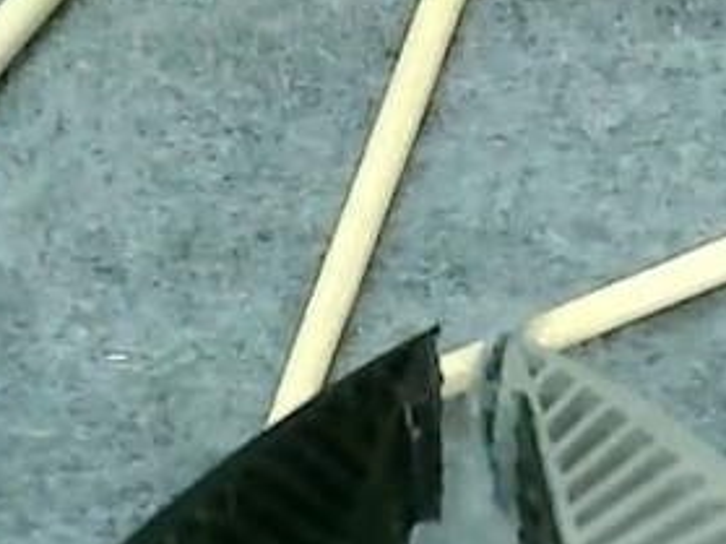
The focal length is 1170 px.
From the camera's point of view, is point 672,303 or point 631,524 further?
point 672,303

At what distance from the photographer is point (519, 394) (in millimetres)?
128

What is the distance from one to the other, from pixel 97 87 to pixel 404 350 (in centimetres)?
5.9

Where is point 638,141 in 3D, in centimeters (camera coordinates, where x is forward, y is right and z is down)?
(15.4, 3.7, -1.7)

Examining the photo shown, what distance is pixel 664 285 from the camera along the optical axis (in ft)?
0.51

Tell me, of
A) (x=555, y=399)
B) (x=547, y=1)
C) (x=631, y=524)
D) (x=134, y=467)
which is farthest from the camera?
(x=134, y=467)

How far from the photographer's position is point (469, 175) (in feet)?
0.52

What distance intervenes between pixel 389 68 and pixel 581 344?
46 mm

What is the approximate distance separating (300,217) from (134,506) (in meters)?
0.05

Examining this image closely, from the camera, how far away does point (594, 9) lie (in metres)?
0.15

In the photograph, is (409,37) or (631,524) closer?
(631,524)

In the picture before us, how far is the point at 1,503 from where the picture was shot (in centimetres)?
17.8

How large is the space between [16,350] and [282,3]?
61 mm

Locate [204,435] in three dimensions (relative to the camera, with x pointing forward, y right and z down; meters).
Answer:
(0.172, -0.022, 0.023)

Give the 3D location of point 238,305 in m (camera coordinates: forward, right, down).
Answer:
(0.166, -0.017, 0.005)

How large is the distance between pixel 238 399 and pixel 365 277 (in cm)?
2.6

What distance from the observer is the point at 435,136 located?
15.8 cm

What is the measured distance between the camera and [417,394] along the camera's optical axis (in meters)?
0.13

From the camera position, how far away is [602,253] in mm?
158

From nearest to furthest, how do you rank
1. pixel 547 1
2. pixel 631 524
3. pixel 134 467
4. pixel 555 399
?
pixel 631 524 → pixel 555 399 → pixel 547 1 → pixel 134 467

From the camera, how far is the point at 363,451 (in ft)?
0.39

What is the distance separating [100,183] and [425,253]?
4.5cm
